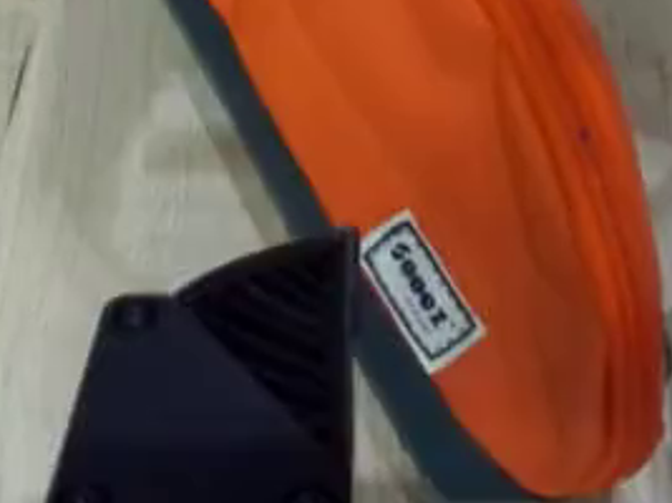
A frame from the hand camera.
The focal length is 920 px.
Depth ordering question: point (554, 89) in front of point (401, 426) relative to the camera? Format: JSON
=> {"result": true}
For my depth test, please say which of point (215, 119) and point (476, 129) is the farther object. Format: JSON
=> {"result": "point (215, 119)"}
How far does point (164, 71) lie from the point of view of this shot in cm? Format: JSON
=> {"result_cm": 30}
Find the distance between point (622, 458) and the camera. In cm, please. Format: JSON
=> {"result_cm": 21}
